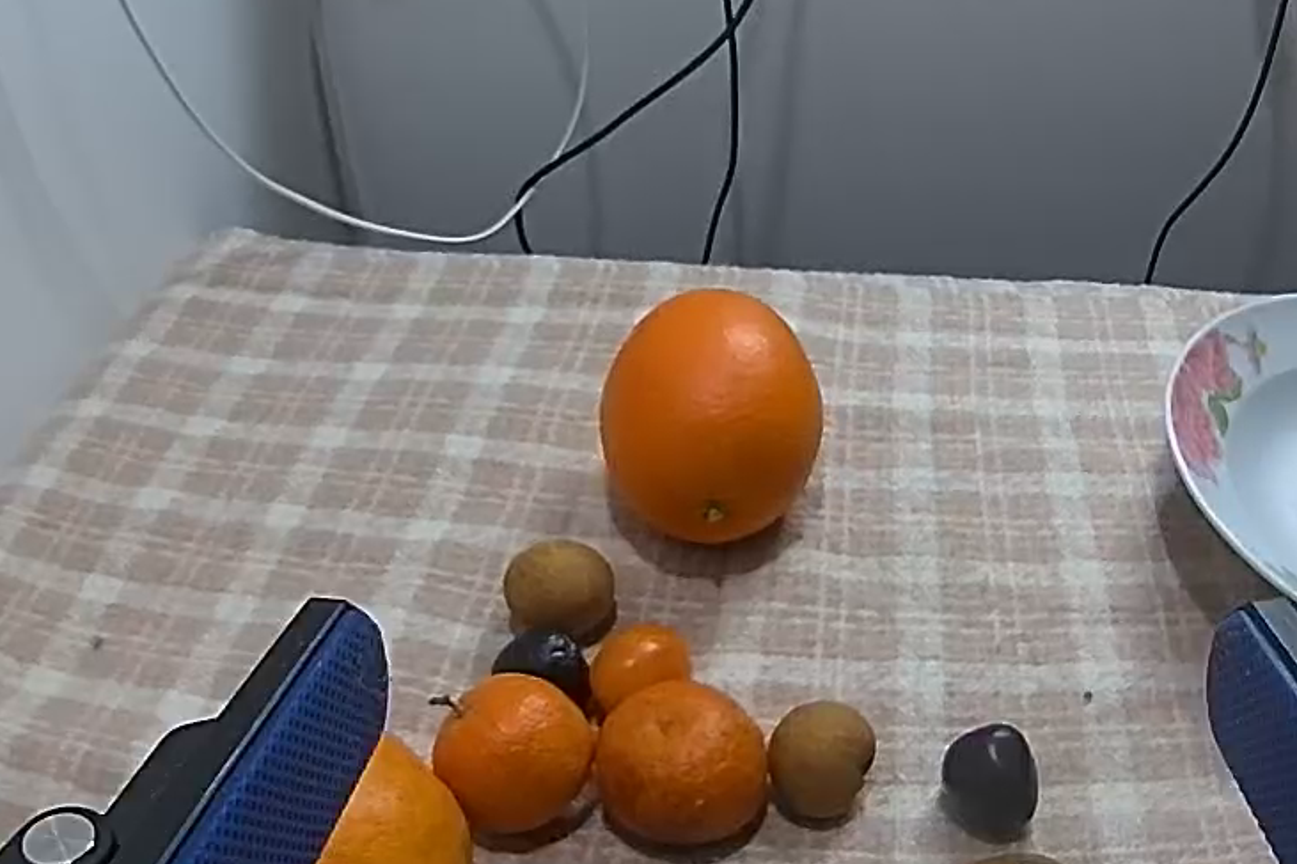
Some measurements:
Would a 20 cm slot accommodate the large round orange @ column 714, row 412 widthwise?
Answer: yep
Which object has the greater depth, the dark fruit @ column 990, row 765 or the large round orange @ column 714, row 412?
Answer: The large round orange lies farther out.
